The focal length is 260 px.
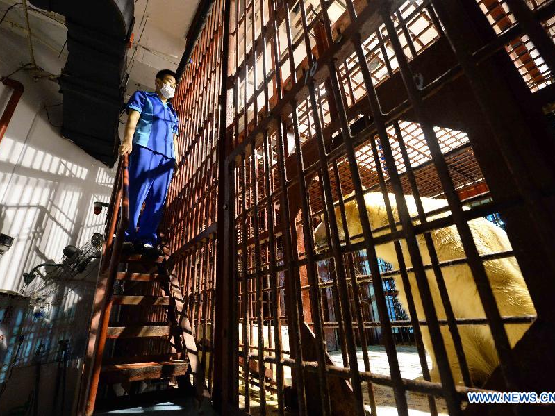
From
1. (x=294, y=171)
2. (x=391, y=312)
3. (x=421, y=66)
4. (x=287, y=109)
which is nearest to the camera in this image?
(x=421, y=66)

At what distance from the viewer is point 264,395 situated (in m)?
1.40

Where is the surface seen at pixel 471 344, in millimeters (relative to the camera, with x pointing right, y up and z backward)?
(1497, -1059, -2085)

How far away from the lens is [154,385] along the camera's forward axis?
3.65 metres

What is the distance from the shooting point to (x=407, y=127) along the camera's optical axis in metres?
3.41

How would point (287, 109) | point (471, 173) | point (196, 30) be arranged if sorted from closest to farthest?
point (287, 109), point (471, 173), point (196, 30)

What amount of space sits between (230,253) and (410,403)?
1.70 metres

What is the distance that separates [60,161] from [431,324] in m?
8.39

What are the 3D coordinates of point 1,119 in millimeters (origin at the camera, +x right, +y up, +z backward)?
(-5678, 1830, -5016)

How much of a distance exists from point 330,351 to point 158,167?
23.9ft

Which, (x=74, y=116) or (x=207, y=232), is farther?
(x=74, y=116)

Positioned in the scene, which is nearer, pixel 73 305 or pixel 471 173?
pixel 471 173

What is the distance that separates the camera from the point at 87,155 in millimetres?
7113

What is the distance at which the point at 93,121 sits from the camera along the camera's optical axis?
5.82 metres

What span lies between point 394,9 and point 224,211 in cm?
173

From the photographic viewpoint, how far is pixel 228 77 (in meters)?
2.88

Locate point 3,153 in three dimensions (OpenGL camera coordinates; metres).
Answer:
(-5.73, 1.13, -5.09)

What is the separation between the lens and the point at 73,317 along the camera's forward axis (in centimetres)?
568

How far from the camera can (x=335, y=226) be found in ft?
3.87

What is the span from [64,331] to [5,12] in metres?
6.83

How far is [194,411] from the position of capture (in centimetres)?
185

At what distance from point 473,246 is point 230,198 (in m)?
1.73
